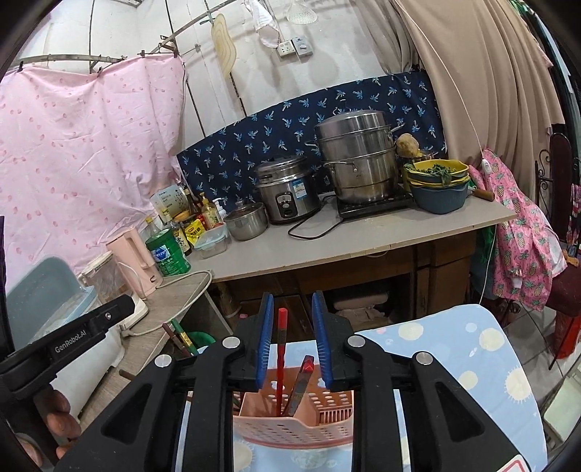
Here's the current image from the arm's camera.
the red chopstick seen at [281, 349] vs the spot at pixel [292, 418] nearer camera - the spot at pixel [292, 418]
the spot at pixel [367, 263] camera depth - 72 cm
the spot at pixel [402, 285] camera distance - 93 cm
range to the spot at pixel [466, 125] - 69 cm
